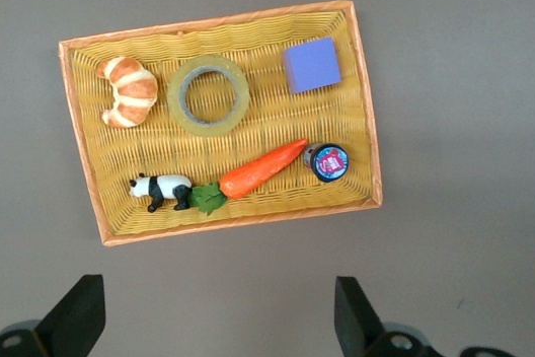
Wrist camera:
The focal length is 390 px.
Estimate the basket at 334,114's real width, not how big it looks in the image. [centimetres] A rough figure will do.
28
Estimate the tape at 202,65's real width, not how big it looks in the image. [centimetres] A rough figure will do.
11
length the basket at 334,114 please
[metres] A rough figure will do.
0.40
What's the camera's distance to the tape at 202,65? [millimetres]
529
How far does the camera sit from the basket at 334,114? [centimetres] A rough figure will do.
58
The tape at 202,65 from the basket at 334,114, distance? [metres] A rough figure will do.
0.21
